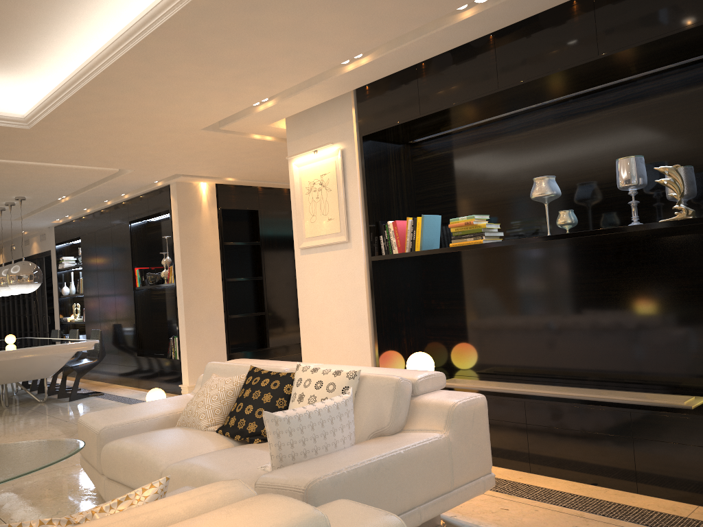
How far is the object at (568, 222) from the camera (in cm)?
370.2
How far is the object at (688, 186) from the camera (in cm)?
332.9
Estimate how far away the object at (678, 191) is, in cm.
312.8
